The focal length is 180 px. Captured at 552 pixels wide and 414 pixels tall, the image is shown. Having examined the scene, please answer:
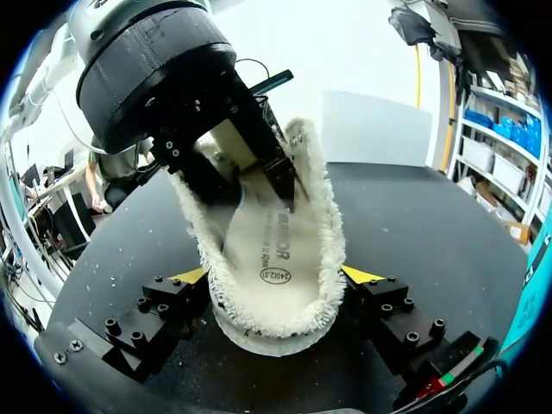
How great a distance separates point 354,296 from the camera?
0.077m

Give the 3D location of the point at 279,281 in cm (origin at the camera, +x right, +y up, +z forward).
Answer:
(0.1, -4.1, 9.3)

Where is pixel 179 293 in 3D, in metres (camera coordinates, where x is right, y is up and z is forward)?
(-0.042, -0.038, 0.064)

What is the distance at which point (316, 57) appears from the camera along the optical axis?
39.13 inches

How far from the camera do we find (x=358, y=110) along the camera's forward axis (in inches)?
11.04

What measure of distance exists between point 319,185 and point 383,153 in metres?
0.318

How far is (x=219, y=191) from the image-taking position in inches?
5.13

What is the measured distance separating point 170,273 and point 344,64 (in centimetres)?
156.5

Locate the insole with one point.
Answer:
(258, 245)

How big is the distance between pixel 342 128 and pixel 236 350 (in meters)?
0.347

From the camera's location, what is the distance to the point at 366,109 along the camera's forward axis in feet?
0.909

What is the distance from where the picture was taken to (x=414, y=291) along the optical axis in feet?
0.317

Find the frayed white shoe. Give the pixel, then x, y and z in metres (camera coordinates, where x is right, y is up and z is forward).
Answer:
(329, 241), at (0.026, -0.018, 0.086)

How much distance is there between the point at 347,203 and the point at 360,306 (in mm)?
153

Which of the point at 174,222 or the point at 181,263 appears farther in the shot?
the point at 174,222

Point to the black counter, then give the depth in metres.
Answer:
[415,225], 0.162 metres

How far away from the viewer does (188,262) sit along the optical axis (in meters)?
0.135

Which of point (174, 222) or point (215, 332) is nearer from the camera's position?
point (215, 332)

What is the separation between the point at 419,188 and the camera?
0.785 feet

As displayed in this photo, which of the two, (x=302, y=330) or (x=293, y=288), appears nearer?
(x=302, y=330)
